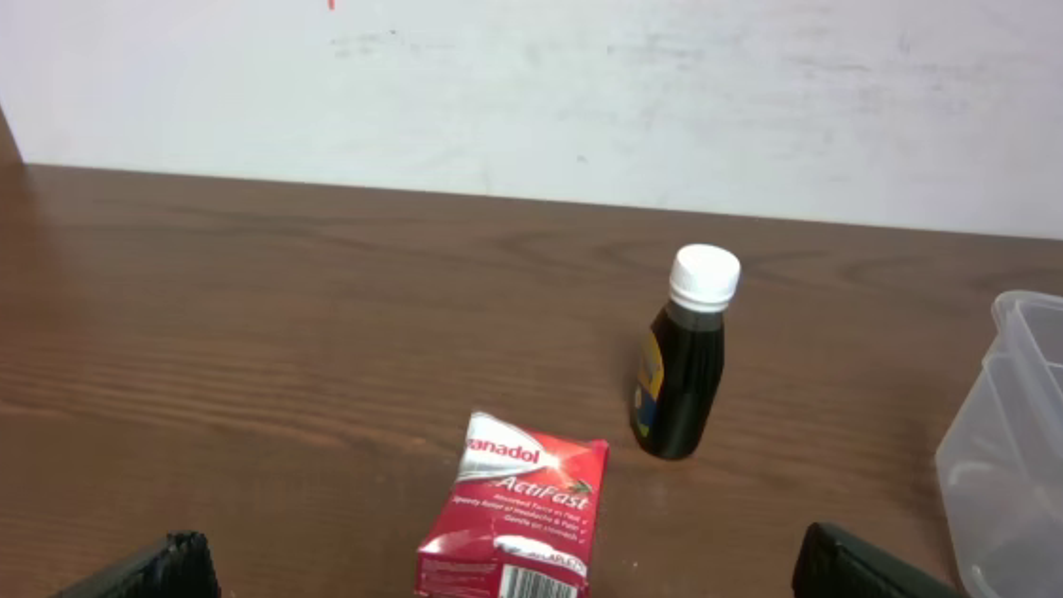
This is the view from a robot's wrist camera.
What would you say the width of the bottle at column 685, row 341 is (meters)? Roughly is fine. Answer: 0.04 m
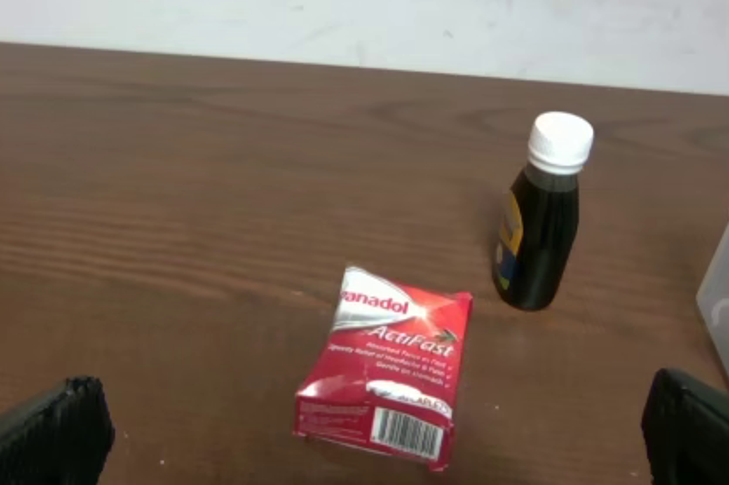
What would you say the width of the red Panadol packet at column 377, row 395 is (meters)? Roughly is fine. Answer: 0.06 m
